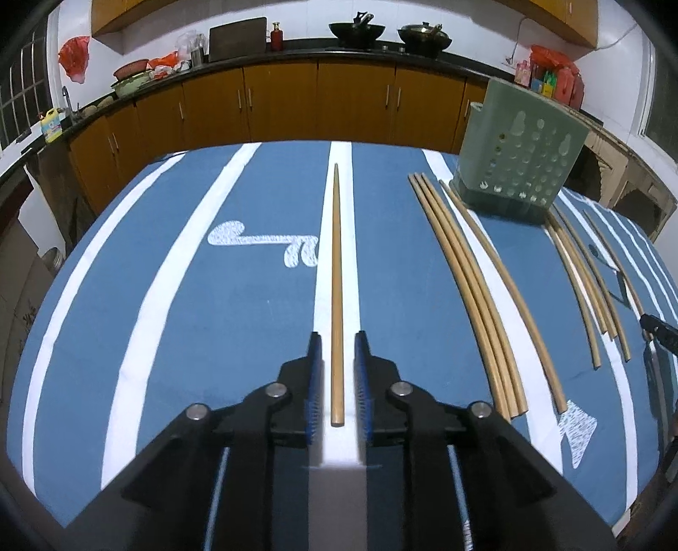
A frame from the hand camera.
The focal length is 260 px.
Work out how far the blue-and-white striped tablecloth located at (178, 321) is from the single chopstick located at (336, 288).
11.4 centimetres
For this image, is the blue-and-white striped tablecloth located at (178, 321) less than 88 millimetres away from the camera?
No
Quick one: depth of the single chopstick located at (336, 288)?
17.7 centimetres
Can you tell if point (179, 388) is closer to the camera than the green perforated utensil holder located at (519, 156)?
Yes
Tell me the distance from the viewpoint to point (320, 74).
100.4 centimetres
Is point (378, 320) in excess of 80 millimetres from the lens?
Yes
